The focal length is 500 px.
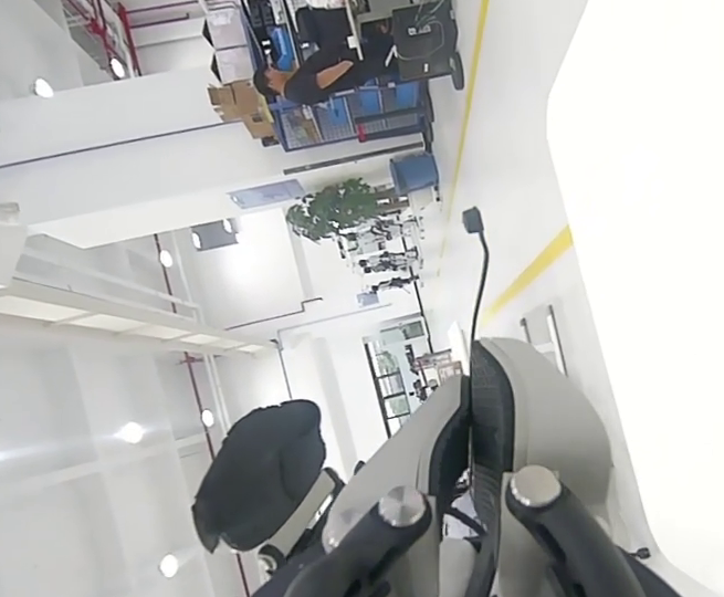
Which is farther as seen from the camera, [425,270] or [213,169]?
[425,270]

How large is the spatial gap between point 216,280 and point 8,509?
3914 millimetres

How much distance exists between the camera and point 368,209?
5959mm

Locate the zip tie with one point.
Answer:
(482, 284)

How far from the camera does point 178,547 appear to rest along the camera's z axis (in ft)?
20.953

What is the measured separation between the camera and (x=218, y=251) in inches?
320.34

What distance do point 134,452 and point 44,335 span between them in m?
1.598

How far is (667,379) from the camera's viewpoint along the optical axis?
42.9cm

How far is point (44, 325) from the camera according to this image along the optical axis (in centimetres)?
623.7

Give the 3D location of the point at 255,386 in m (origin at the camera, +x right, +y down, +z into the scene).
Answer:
(-1.543, 1.430, 8.066)

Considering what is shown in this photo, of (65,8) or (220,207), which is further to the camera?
(65,8)

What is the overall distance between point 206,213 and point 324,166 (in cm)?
137.7

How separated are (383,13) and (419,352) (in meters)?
4.399

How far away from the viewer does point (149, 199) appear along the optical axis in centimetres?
537.5

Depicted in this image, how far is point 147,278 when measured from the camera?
7.437 metres

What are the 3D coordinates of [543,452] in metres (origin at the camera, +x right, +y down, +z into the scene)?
(0.037, 0.031, 0.091)

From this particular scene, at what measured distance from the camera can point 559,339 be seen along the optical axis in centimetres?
279.0

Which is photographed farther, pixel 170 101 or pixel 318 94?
pixel 170 101
